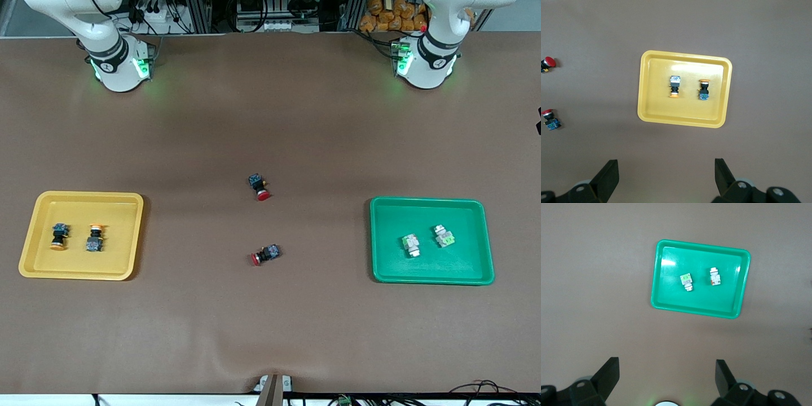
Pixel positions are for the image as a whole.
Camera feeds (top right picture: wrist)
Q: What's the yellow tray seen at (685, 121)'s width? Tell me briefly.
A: That'd be about 33cm.
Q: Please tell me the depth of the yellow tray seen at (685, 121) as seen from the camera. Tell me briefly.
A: Around 63cm.
